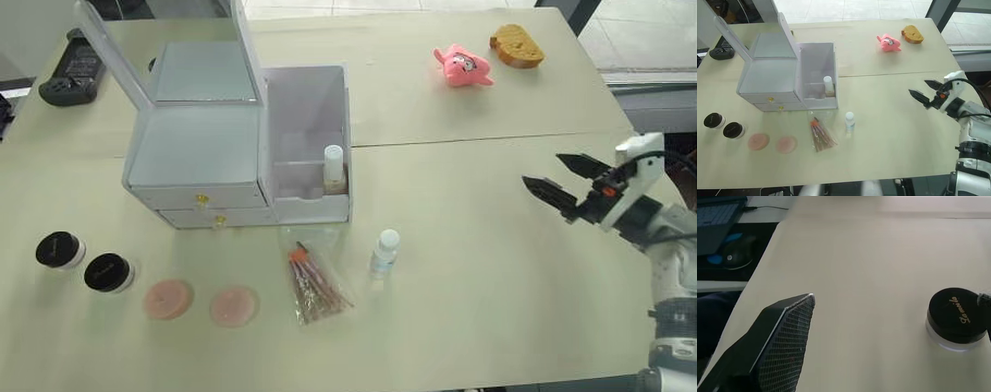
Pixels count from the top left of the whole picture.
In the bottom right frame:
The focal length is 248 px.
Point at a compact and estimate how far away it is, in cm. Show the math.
Location: (956, 317)
Endpoints: (946, 288), (961, 350)
Size in pixels = √((961 − 946)² + (350 − 288)²) = 64 px
Real size ≈ 5.3 cm
Distance = focal length × real size ÷ size in pixels = 248 × 5.3 ÷ 64 = 20.5 cm
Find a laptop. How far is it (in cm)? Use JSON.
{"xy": [706, 214], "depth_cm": 67.3}
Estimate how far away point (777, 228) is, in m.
0.356
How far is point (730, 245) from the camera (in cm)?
58.0
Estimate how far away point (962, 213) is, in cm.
35.7
